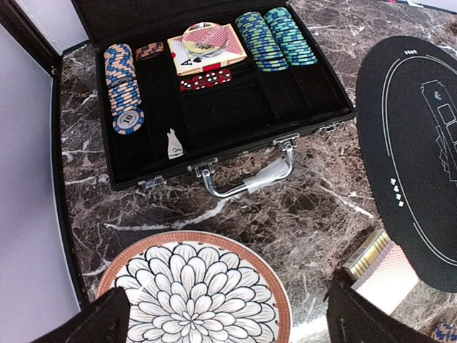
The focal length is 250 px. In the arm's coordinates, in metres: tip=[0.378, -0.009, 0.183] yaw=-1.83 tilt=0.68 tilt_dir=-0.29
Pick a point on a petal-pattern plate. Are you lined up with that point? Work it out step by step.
Petal-pattern plate: at (197, 287)
Going straight down, the gripper lands at: (223, 263)
Gap right in the image: about -0.028 m
Gap up in the image: about -0.027 m
Image right, in the arm's axes = (cos(yaw), sin(yaw)) = (cos(-1.83), sin(-1.83)) = (-0.256, -0.967)
Image up, in the arm's axes = (-sin(yaw), cos(yaw)) = (0.967, -0.256)
Move = gap right * image right + gap up * image up = -0.028 * (-0.256, -0.967) + (-0.027) * (0.967, -0.256) = (-0.019, 0.034) m
Target = tip + move = (0.378, -0.009) + (-0.019, 0.034) = (0.359, 0.025) m
Distance to move = sqrt((-0.019)^2 + 0.034^2) = 0.039 m
Lined up (within 0.02 m)? 0.039 >= 0.02, so no
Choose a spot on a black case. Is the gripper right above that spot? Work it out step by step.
Black case: at (227, 119)
Going straight down, the gripper lands at: (223, 263)
Gap right in the image: about 0.007 m
Gap up in the image: about 0.161 m
Image right, in the arm's axes = (cos(yaw), sin(yaw)) = (cos(-1.83), sin(-1.83)) = (-0.256, -0.967)
Image up, in the arm's axes = (-sin(yaw), cos(yaw)) = (0.967, -0.256)
Move = gap right * image right + gap up * image up = 0.007 * (-0.256, -0.967) + 0.161 * (0.967, -0.256) = (0.154, -0.048) m
Target = tip + move = (0.378, -0.009) + (0.154, -0.048) = (0.532, -0.057) m
Distance to move = sqrt(0.154^2 + (-0.048)^2) = 0.161 m
Lined up (within 0.02 m)? 0.161 >= 0.02, so no
